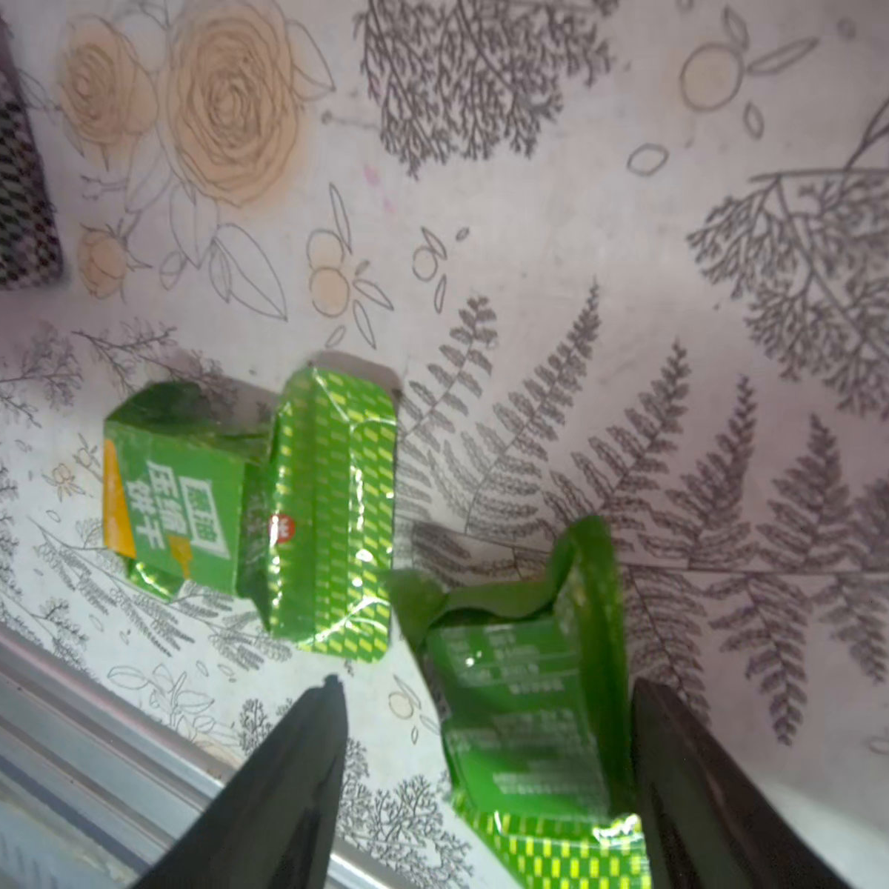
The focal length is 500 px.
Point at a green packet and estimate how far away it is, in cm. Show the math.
Location: (258, 510)
Endpoints: (103, 506), (392, 515)
Span in the image = √((392 - 103)² + (515 - 506)²) = 289 px
Actual span ≈ 7.1 cm
Depth = focal length · actual span / span in the image = 500 · 7.1 / 289 = 12.3 cm
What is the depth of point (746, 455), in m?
0.091
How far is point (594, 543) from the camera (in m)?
0.094
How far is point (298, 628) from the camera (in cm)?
12.4
